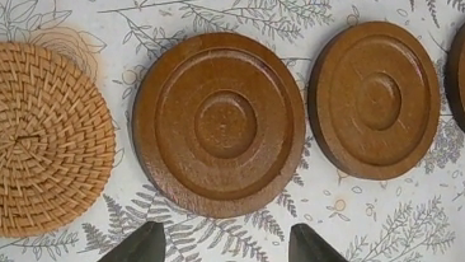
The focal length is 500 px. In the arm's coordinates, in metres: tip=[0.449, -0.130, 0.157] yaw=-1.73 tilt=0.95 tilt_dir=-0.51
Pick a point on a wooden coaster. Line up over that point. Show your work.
Wooden coaster: pixel (217, 115)
Where the gripper would land: (117, 200)
Gap right in the picture ≈ 0.058 m
Gap up in the picture ≈ 0.050 m
Picture right, in the arm's axes = (cos(yaw), sin(yaw)) = (cos(-1.73), sin(-1.73)) = (-0.159, -0.987)
Picture up, in the arm's axes = (-sin(yaw), cos(yaw)) = (0.987, -0.159)
Move = gap right × picture right + gap up × picture up = 0.058 × (-0.159, -0.987) + 0.050 × (0.987, -0.159) = (0.040, -0.065) m
Target = tip + move = (0.449, -0.130) + (0.040, -0.065) = (0.489, -0.195) m
Length of the move = √(0.040² + (-0.065)²) = 0.076 m
Lined up before moving (within 0.02 m)? 0.076 ≥ 0.02, so no
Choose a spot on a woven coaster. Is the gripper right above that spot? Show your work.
Woven coaster: pixel (9, 136)
Where the gripper would land: (117, 200)
Gap right in the picture ≈ -0.055 m
Gap up in the picture ≈ 0.035 m
Picture right, in the arm's axes = (cos(yaw), sin(yaw)) = (cos(-1.73), sin(-1.73)) = (-0.159, -0.987)
Picture up, in the arm's axes = (-sin(yaw), cos(yaw)) = (0.987, -0.159)
Move = gap right × picture right + gap up × picture up = -0.055 × (-0.159, -0.987) + 0.035 × (0.987, -0.159) = (0.043, 0.049) m
Target = tip + move = (0.449, -0.130) + (0.043, 0.049) = (0.492, -0.081) m
Length of the move = √(0.043² + 0.049²) = 0.065 m
Lined up (within 0.02 m)? 0.065 ≥ 0.02, so no
